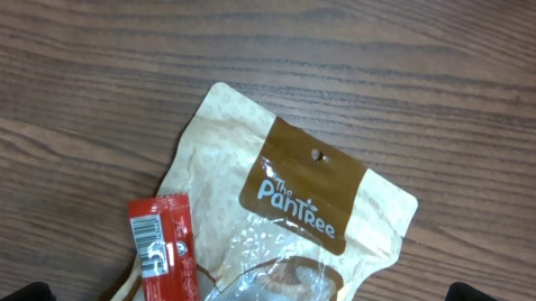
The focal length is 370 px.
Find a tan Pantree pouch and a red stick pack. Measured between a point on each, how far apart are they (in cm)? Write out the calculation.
Tan Pantree pouch: at (302, 217), depth ≈ 20.7 cm
Red stick pack: at (160, 215), depth ≈ 19.9 cm
Gap across the image ≈ 7.9 cm
Depth gap = 20.7 - 19.9 = 0.8 cm
Straight-line distance = √(gap across the image² + depth gap²) = √(7.9² + 0.8²) = 7.9 cm
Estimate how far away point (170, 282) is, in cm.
19.4
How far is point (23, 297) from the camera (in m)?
0.083
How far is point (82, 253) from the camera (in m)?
0.216
